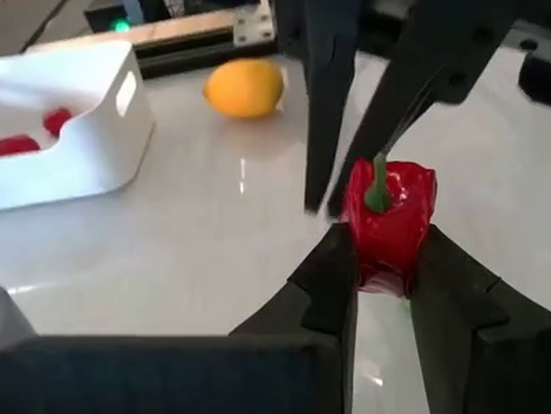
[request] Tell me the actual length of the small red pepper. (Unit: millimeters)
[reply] The longest side of the small red pepper is approximately 29mm.
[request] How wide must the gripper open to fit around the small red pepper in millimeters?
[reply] The span of the small red pepper from edge to edge is 18mm.
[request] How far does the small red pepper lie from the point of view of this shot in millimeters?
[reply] In this image, the depth of the small red pepper is roughly 96mm.
